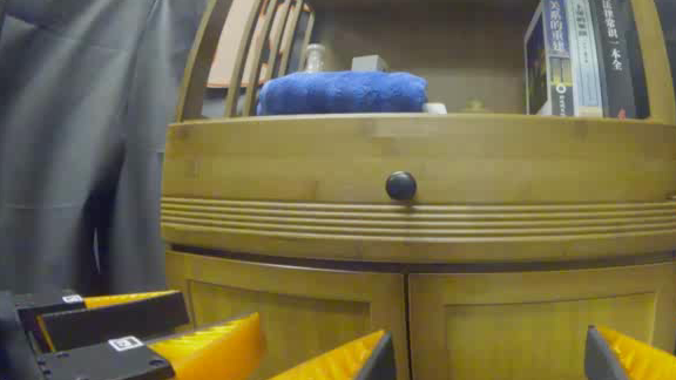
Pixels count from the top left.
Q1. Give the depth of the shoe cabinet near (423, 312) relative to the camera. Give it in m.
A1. 0.326 m

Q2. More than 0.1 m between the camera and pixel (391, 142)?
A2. yes

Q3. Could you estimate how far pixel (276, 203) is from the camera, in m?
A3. 0.375 m

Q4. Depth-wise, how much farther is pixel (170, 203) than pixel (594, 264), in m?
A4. 0.126 m

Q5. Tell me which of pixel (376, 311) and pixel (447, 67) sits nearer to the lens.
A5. pixel (376, 311)

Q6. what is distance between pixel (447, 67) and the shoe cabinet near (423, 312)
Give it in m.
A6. 0.665 m

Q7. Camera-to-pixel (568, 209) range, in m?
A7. 0.293 m

